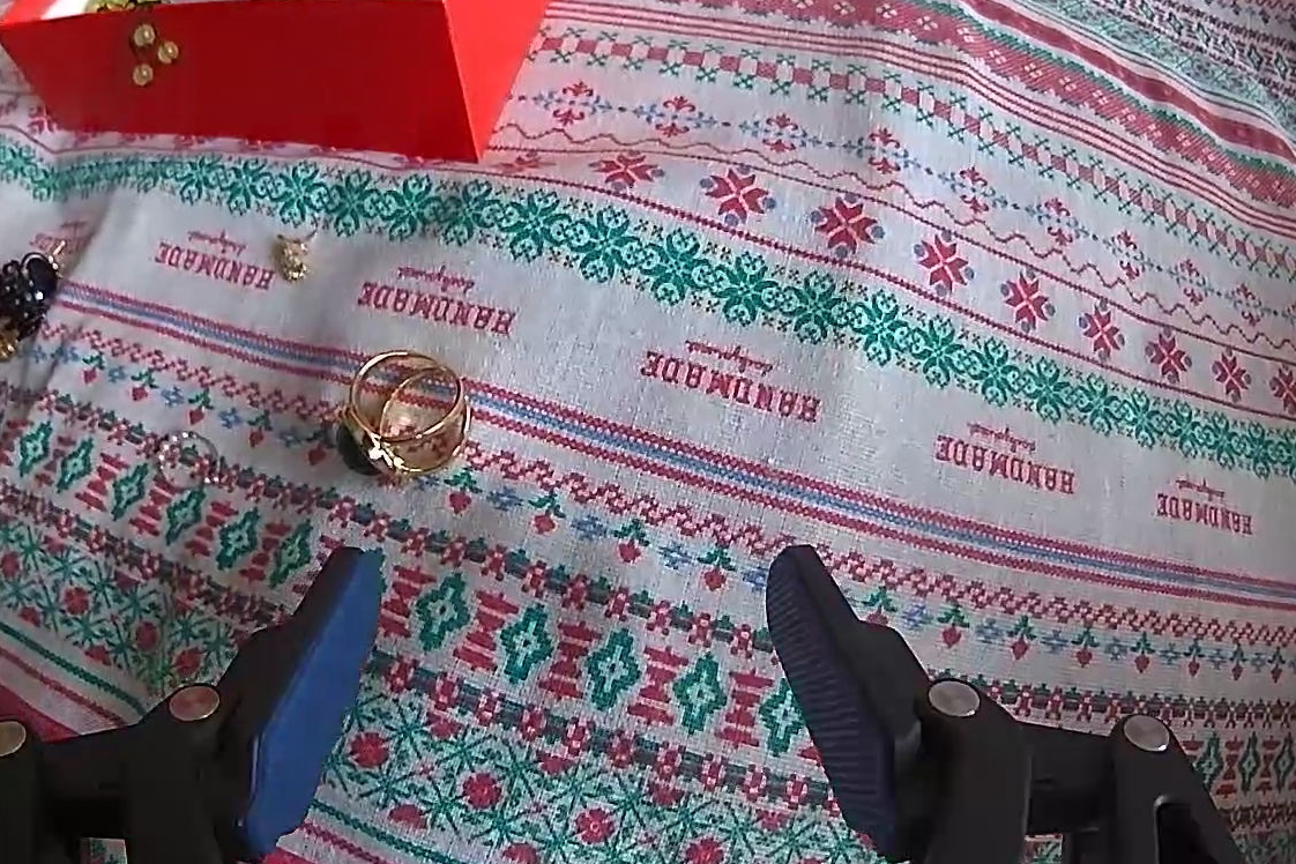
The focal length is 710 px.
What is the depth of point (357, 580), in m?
0.102
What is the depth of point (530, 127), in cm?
19.4
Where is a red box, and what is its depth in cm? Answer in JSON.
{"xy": [299, 58], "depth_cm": 16.2}
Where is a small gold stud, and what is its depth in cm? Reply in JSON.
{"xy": [296, 255], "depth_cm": 17.5}
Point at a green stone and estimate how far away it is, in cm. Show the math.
Pixel: (406, 415)
Edges: (388, 477), (418, 352)
Size in pixels = sqrt((418 - 388)**2 + (477 - 352)**2) = 129 px
Physical size ~ 3.0 cm
Distance = focal length * physical size / size in pixels = 710 * 3.0 / 129 = 16.5 cm
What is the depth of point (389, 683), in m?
0.125
